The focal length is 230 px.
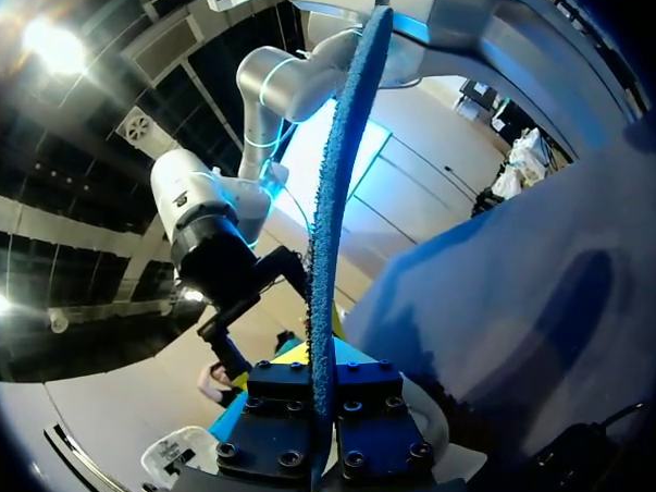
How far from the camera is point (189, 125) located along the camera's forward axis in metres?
3.653

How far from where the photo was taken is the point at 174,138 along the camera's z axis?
3479 millimetres

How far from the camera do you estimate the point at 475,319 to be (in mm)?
205

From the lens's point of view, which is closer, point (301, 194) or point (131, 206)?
point (301, 194)

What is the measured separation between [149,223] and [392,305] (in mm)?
5545

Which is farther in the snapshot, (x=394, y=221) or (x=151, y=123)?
(x=151, y=123)

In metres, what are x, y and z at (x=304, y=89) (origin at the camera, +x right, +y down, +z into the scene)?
(-0.042, -0.280, 0.342)

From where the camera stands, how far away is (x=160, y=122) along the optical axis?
3.046 metres

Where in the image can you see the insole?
[335,213]

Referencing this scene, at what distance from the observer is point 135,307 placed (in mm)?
4286

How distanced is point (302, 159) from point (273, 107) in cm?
142.5

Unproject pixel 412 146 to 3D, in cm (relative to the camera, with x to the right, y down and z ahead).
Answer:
(90.1, -106.1, 216.9)

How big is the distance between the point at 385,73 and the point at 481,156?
7.685ft

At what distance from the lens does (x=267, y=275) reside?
222 mm

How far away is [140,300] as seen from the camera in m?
4.453

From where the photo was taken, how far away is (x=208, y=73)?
3.068 metres

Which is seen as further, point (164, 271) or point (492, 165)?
point (164, 271)

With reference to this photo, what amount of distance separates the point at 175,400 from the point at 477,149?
4.141 metres
